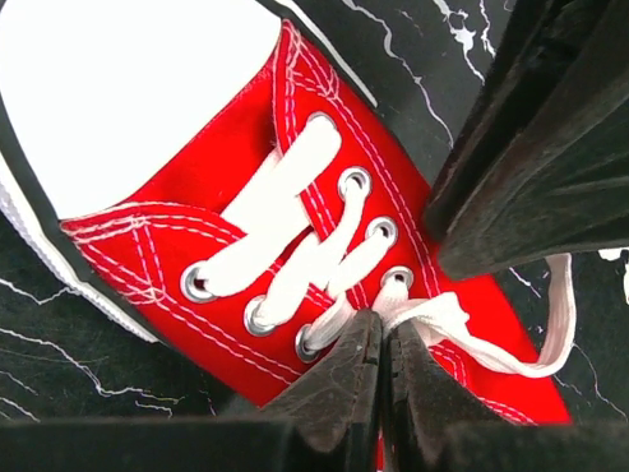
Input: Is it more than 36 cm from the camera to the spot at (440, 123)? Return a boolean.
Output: False
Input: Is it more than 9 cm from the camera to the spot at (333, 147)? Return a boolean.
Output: True
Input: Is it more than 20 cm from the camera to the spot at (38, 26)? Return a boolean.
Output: False
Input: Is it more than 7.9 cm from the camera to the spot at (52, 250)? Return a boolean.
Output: True
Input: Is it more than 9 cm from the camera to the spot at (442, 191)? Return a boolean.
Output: True
